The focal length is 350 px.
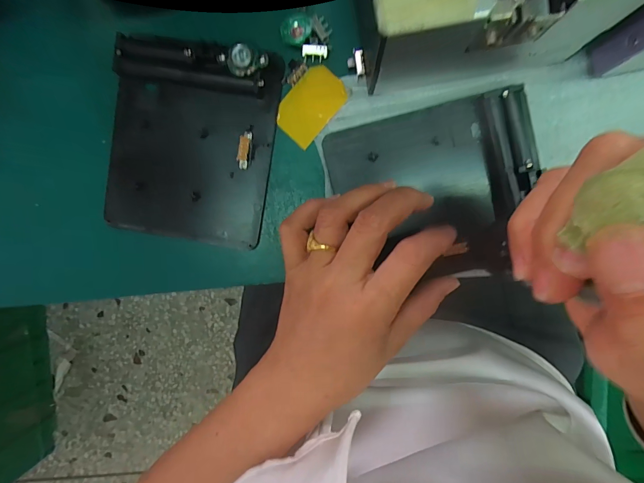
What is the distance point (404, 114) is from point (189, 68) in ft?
0.47

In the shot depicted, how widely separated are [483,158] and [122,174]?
242 mm

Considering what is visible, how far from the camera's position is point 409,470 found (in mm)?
183

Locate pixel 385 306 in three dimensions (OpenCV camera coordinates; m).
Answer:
(0.033, 0.034, 0.183)

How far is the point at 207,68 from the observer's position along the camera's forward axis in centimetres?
22.4

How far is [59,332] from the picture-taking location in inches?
39.80

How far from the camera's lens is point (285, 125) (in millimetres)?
235

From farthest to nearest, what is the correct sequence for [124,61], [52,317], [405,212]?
[52,317] > [124,61] > [405,212]

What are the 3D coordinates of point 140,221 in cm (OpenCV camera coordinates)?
(-12.6, -1.4, 24.1)

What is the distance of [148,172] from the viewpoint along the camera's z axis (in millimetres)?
236

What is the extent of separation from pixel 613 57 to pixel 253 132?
221 millimetres

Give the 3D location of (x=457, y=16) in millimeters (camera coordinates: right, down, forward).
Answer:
(60, -99, 152)

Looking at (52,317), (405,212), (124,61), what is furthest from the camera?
(52,317)

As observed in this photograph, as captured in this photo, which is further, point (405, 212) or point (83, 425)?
point (83, 425)

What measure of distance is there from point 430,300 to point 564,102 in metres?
0.15

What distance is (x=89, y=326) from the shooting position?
1032mm

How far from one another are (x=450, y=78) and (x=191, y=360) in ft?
3.44

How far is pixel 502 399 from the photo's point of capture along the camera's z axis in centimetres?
24.3

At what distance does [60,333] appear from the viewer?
101.2 centimetres

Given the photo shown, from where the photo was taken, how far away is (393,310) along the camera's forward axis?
18.6 cm

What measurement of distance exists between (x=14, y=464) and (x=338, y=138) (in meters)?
1.29

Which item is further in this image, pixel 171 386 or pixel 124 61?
pixel 171 386

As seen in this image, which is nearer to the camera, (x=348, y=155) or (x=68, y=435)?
(x=348, y=155)
